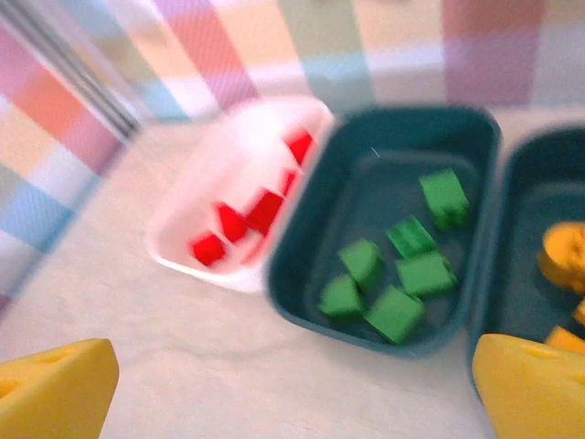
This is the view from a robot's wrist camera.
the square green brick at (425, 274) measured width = 42mm
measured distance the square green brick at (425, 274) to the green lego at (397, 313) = 42mm
